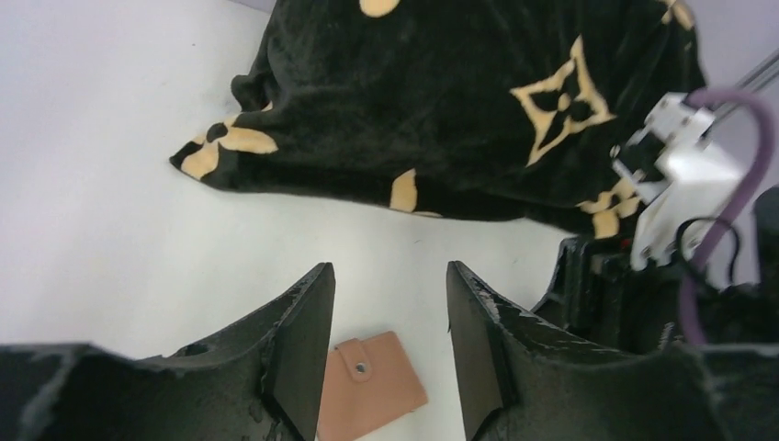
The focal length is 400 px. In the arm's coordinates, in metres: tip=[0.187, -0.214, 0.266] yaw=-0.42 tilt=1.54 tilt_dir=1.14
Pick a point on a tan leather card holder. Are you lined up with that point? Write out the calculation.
Tan leather card holder: at (371, 390)
Spot straight below the gripper: (294, 414)
Gap right in the image ≈ 0.064 m
Gap up in the image ≈ 0.021 m
Image right, in the arm's axes = (cos(yaw), sin(yaw)) = (cos(-0.42), sin(-0.42)) = (0.913, -0.408)
Image up, in the arm's axes = (-sin(yaw), cos(yaw)) = (0.408, 0.913)
Move = gap right × image right + gap up × image up = 0.064 × (0.913, -0.408) + 0.021 × (0.408, 0.913) = (0.067, -0.007) m
New position = tip + move = (0.187, -0.214) + (0.067, -0.007) = (0.254, -0.221) m
Distance to move = √(0.067² + (-0.007)²) = 0.067 m
Lined up (within 0.02 m)? 0.067 ≥ 0.02, so no
